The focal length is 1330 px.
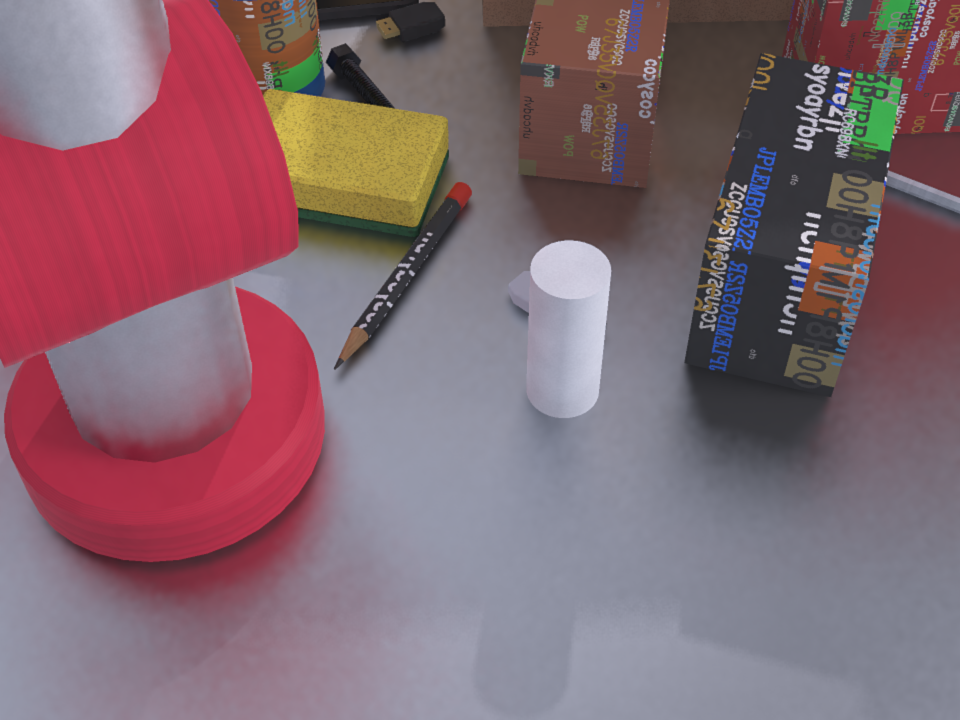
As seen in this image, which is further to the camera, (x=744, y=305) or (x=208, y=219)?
(x=744, y=305)

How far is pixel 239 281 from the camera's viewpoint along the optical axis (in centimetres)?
64.2

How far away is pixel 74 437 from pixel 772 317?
11.59 inches

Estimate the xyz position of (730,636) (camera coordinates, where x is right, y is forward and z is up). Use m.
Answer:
(0.098, 0.520, -0.108)

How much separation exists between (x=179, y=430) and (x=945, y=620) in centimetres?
31.0

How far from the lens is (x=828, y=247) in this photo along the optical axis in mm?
546

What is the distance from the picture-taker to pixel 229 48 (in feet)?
1.432

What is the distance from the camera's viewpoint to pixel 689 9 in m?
0.764

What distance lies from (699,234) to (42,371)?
12.47 inches

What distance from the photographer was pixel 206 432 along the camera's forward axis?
532 millimetres

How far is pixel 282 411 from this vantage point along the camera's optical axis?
548mm

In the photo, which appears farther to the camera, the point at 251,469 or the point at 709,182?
the point at 709,182

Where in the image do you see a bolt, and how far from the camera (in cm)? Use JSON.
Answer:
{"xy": [355, 75], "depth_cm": 72.4}

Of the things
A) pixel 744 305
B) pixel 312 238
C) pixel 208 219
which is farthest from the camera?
pixel 312 238

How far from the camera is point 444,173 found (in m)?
0.690

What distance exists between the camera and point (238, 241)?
0.452 m

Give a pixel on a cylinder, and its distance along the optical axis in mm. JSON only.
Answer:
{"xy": [566, 327], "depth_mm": 542}

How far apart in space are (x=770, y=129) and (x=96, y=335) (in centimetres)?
30.6

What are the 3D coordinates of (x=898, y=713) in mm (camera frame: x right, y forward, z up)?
(157, 499, -132)
